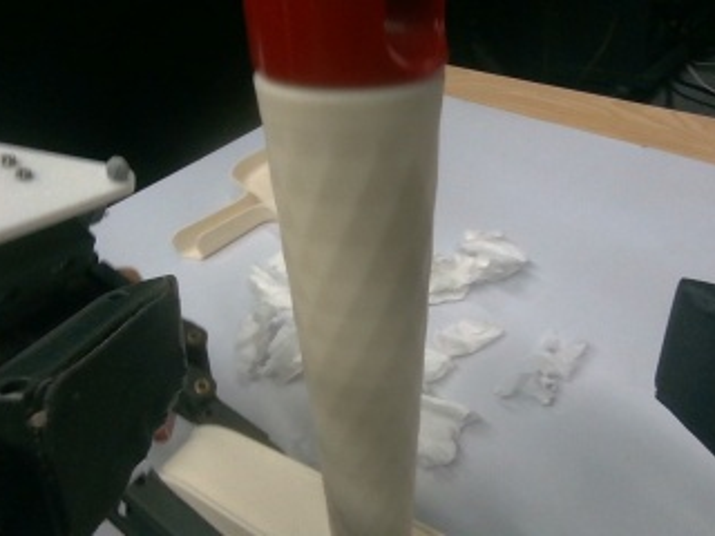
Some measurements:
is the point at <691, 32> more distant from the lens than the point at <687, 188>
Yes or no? Yes.
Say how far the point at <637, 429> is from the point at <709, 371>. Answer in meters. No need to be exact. 0.18
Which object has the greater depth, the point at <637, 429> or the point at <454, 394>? point at <454, 394>
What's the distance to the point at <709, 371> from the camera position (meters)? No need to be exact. 0.07
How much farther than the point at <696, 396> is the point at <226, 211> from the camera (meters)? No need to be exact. 0.37
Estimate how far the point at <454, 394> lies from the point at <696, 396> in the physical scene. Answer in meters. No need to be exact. 0.20
